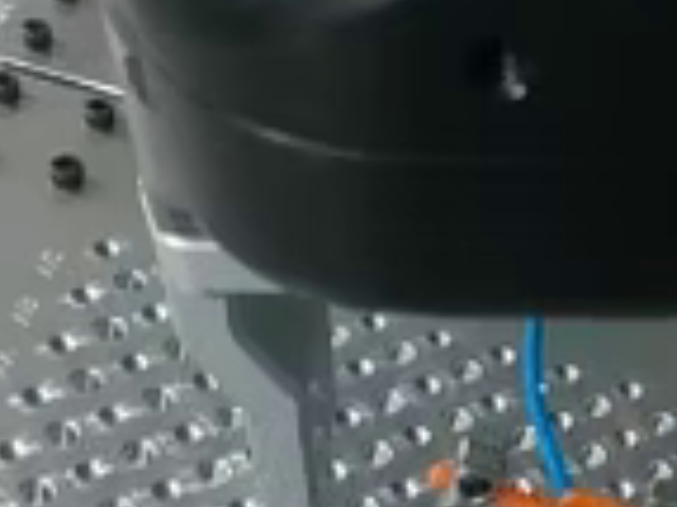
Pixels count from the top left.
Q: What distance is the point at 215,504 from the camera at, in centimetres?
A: 37.0 centimetres
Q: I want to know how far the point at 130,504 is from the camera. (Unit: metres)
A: 0.367 metres
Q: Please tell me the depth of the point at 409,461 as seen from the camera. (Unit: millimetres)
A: 391 millimetres
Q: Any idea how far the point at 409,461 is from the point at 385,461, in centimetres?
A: 0.7 centimetres
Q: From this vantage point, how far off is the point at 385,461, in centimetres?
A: 39.5 centimetres
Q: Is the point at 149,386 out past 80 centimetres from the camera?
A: Nope
